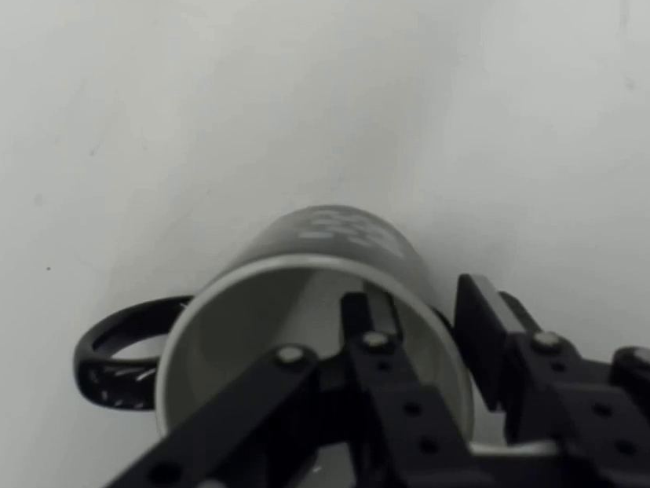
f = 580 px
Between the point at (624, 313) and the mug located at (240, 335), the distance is 6.1 in.
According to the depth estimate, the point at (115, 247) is 9.7 in from the camera.
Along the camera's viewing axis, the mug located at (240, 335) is 8.5 in out.
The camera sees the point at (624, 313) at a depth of 9.3 in.
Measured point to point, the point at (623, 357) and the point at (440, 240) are 4.6 in apart.
